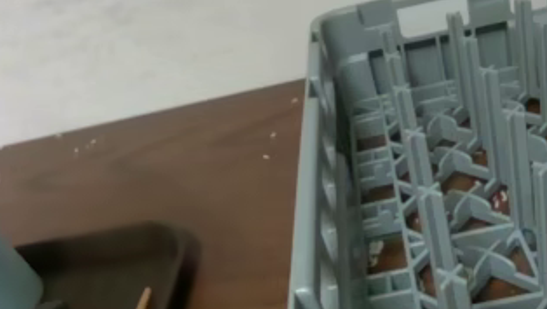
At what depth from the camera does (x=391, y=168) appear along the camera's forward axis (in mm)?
406

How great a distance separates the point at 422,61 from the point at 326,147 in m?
0.218

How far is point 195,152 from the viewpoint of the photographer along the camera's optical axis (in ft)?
1.807

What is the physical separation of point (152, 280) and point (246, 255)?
0.064 metres

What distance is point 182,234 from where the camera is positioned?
0.424m

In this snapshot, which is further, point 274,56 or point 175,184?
point 274,56

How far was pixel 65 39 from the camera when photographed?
633mm

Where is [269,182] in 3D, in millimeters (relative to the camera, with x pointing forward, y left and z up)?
(466, 2, -22)

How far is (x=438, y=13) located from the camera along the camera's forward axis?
492 mm

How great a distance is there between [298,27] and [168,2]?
13.5cm

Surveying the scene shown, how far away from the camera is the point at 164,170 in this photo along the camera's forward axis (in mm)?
539

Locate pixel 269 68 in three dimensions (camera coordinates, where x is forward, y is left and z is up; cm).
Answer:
(62.5, 0.3, 9.3)

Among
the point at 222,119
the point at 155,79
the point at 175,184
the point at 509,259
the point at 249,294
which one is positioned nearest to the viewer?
the point at 509,259

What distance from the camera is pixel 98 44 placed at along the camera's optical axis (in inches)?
24.90

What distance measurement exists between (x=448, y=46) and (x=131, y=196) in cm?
30.3

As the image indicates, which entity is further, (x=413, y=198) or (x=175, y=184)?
(x=175, y=184)

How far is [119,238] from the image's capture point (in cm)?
44.8

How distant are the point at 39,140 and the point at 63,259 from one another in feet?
0.917

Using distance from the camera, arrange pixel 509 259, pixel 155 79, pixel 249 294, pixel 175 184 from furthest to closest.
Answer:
1. pixel 155 79
2. pixel 175 184
3. pixel 249 294
4. pixel 509 259

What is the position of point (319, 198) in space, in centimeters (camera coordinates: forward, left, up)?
(25.5, -2.1, -1.9)

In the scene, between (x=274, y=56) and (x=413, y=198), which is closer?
(x=413, y=198)

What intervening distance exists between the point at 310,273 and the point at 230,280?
18.0 centimetres

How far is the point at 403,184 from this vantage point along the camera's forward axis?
1.247 feet
